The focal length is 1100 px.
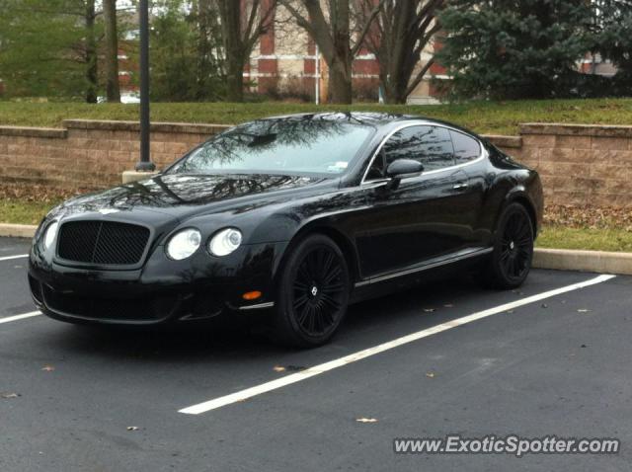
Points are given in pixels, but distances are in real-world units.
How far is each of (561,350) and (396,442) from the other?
233 cm

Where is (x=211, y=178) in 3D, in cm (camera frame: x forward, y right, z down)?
(792, -75, -42)

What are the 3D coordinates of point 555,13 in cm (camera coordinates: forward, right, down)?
(1747, 382, -355)

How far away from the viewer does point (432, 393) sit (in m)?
6.18

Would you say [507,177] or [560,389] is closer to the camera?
[560,389]

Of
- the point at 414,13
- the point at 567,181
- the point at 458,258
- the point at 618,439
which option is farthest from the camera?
the point at 414,13

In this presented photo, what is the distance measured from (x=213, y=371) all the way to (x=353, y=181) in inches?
73.4

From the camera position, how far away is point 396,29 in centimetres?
2720

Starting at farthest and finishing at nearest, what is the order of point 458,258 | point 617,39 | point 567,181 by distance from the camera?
point 617,39 > point 567,181 > point 458,258

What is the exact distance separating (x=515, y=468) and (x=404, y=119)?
4276 mm

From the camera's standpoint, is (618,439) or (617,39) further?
(617,39)

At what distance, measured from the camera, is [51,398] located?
20.0ft

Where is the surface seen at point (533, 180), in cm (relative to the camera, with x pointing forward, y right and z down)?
(992, 197, -51)

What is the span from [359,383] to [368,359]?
1.99 feet

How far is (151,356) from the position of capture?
7082 millimetres

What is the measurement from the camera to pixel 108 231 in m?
6.95

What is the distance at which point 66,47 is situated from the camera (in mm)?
35625

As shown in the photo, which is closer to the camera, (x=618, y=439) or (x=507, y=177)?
(x=618, y=439)

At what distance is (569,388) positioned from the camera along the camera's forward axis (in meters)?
6.28

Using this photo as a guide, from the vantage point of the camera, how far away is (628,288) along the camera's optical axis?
31.3 feet

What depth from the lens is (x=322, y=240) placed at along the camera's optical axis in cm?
725

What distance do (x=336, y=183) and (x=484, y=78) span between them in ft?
33.9

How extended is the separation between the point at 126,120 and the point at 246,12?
3367 cm
